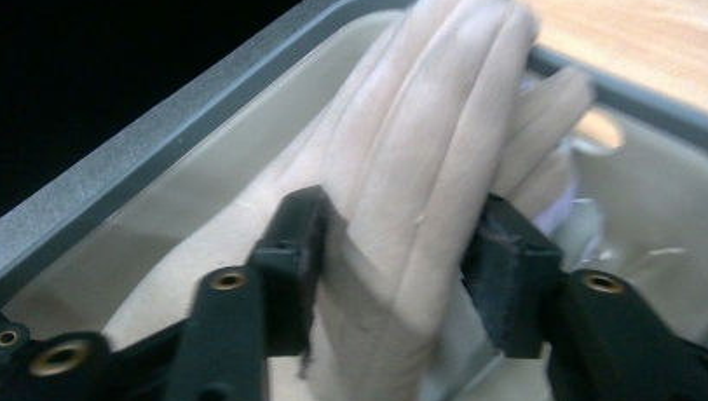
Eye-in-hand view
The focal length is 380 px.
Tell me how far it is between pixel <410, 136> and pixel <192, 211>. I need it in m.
about 0.158 meters

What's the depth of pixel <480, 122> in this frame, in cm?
about 8.6 centimeters

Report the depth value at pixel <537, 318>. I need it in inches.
about 2.8 inches

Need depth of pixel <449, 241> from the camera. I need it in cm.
about 8.2 centimeters

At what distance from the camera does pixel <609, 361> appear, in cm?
about 4.9 centimeters

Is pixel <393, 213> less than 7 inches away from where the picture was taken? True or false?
true

